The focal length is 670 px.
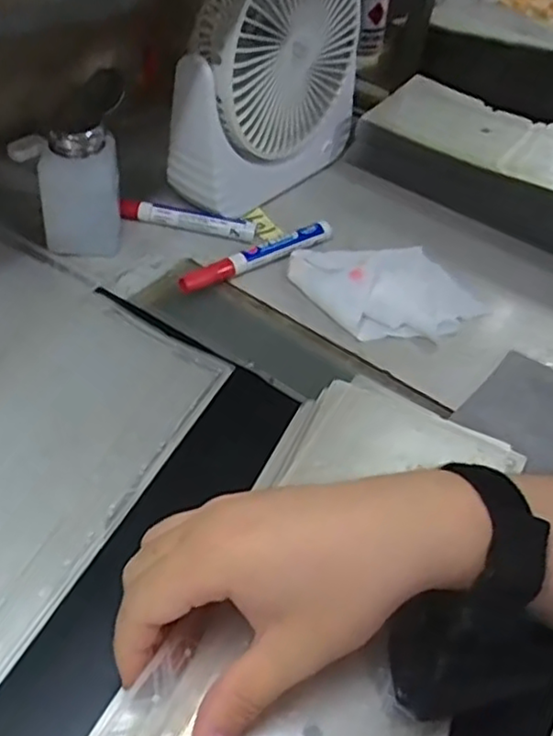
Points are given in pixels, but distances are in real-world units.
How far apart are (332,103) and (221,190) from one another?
150mm

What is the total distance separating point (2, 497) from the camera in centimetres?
36.7

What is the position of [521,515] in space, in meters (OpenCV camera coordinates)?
(0.102, 0.061, 0.286)

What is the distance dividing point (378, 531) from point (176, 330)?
0.844ft

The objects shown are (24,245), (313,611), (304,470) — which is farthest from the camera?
(24,245)

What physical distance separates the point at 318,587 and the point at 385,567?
0.027 metres

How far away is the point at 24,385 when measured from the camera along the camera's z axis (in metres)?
0.420

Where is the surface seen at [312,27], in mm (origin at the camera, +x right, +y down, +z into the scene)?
(28, -271, 524)

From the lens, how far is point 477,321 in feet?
1.702

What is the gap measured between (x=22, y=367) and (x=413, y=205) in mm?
392

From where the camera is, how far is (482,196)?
60.4 centimetres

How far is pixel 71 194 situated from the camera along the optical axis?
492 mm

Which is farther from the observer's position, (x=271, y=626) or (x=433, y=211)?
(x=433, y=211)

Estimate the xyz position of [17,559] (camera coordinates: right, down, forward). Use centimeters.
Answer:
(-13.1, 9.7, 34.5)

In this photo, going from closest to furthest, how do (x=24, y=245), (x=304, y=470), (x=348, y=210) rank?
(x=304, y=470) < (x=24, y=245) < (x=348, y=210)

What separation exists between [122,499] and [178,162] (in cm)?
29.6

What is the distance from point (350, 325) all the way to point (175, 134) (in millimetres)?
210

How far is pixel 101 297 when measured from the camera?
0.471 meters

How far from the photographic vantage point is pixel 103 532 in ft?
1.189

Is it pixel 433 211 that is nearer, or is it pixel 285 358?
pixel 285 358

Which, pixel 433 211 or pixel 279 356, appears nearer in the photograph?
pixel 279 356

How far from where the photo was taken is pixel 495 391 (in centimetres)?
46.4

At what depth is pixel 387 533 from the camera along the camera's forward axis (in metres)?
0.265
